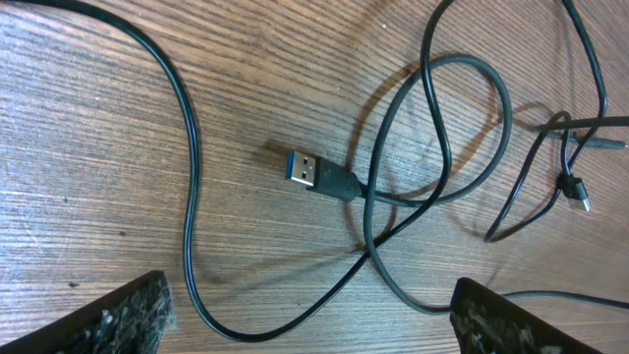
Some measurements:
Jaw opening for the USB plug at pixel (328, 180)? 1.4 centimetres
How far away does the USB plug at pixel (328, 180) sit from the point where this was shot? 14.0 centimetres
